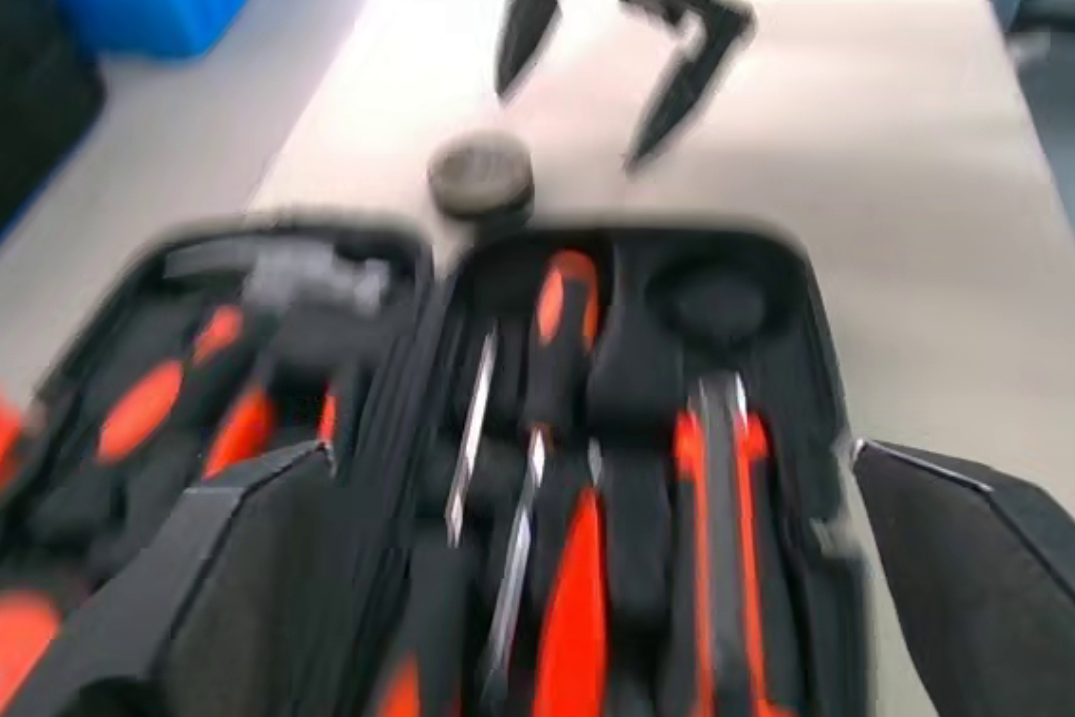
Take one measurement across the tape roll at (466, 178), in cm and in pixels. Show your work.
Actual span ≈ 5.1 cm
Opposite edges: (428, 183), (532, 170)
Span in pixels = √((532 - 428)² + (183 - 170)²) = 105 px
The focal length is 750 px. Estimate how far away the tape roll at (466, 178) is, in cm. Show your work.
Distance from the camera = focal length × actual span / span in pixels = 750 × 5.1 / 105 = 36.4 cm
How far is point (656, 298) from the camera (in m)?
0.283
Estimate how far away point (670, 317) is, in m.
0.278
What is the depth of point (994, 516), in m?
0.073
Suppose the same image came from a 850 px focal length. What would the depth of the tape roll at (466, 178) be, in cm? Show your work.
Distance from the camera = focal length × actual span / span in pixels = 850 × 5.1 / 105 = 41.3 cm
